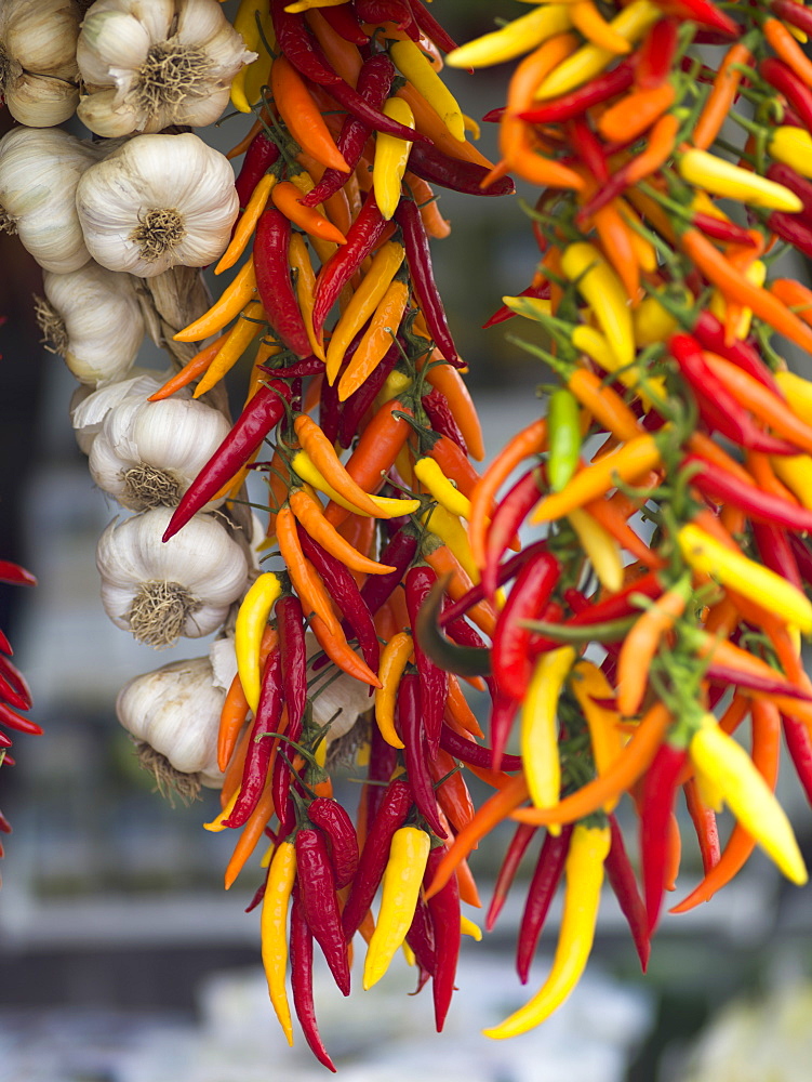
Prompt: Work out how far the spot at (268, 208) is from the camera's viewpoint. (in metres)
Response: Approx. 0.614 metres

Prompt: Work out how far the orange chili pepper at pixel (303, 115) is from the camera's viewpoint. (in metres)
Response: Approx. 0.589 metres

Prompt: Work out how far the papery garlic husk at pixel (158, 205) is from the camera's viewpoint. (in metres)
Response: Approx. 0.585 metres

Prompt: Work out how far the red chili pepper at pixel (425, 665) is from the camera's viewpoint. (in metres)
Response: Approx. 0.597 metres

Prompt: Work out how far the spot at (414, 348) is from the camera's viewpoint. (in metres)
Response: Approx. 0.621 metres

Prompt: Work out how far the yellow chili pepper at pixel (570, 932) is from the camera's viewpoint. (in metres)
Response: Approx. 0.502 metres

